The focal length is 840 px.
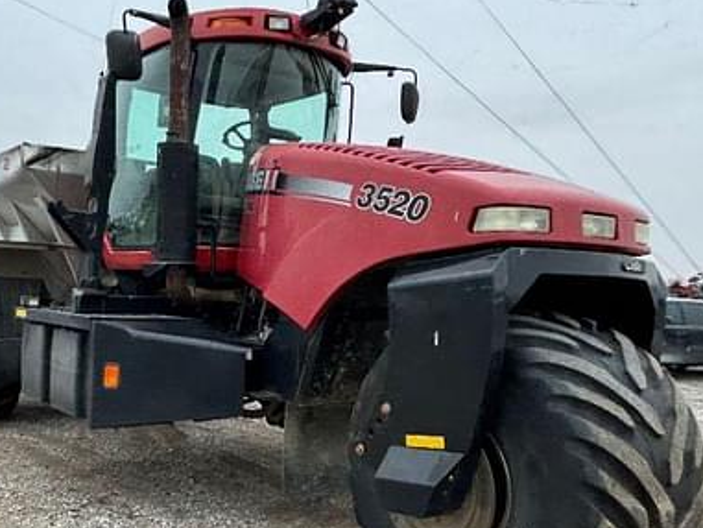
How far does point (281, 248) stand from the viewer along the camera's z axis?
395 centimetres

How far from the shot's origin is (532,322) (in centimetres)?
293

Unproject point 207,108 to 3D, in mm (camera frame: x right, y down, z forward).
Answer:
(-776, -837, 4494)

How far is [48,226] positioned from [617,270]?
13.7 feet

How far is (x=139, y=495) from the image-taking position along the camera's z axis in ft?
14.8

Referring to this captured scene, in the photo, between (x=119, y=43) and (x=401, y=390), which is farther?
(x=119, y=43)

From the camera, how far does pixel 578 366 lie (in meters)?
2.72

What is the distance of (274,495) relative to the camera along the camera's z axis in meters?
4.62

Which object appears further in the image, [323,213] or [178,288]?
[178,288]

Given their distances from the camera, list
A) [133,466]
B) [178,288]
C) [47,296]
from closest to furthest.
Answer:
1. [178,288]
2. [133,466]
3. [47,296]

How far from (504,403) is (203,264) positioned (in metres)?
2.13

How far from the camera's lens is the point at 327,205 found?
366 cm

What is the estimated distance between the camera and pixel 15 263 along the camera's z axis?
6162mm

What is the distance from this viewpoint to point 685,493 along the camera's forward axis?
273cm

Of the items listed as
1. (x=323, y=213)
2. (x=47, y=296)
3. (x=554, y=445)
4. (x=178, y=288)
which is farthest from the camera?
(x=47, y=296)

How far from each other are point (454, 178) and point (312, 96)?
6.13 ft

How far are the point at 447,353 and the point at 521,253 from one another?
41cm

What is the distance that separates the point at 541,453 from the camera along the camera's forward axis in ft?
8.72

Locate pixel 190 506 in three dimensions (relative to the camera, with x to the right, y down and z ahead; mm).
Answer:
(-860, 1303, 4364)

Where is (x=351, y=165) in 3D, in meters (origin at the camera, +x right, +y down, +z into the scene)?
(0.00, -0.42, 3.60)

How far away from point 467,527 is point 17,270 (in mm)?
4501

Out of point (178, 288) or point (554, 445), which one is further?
point (178, 288)

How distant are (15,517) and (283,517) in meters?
1.35
